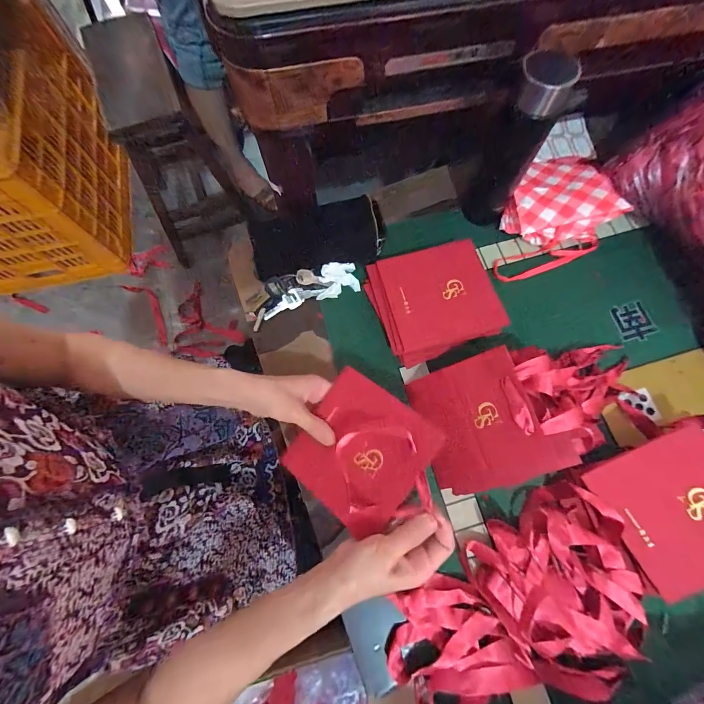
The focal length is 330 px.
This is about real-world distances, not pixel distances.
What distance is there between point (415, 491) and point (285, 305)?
30.9 cm

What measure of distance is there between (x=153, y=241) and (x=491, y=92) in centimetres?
106.9

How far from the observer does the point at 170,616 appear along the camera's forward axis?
41.4 cm

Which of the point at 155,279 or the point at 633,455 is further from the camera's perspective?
the point at 155,279

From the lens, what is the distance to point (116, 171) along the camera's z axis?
1039 millimetres

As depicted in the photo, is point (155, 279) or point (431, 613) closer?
point (431, 613)

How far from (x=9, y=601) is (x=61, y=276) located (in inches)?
43.49

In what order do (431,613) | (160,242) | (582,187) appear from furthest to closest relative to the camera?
(160,242) > (582,187) > (431,613)

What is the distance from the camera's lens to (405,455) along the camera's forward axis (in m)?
0.347

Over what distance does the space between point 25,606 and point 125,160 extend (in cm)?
123.7

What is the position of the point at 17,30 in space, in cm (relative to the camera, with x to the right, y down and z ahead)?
(-70.6, -67.8, 69.0)

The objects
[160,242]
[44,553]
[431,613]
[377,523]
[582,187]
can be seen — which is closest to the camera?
[44,553]

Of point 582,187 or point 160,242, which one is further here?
point 160,242

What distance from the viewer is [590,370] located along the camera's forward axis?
443 mm

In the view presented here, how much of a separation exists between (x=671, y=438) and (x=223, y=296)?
1.028 metres

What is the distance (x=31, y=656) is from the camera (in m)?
0.219

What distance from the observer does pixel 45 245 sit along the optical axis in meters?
0.905

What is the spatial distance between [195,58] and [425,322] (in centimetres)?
88.7

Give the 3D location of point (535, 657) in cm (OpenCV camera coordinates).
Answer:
(19.7, 32.7, 35.0)

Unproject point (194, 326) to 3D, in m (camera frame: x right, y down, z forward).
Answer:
(-0.488, -0.078, 1.014)

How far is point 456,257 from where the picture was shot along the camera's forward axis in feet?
1.488

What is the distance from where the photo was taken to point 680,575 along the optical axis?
348mm

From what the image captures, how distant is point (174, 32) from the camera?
734 millimetres
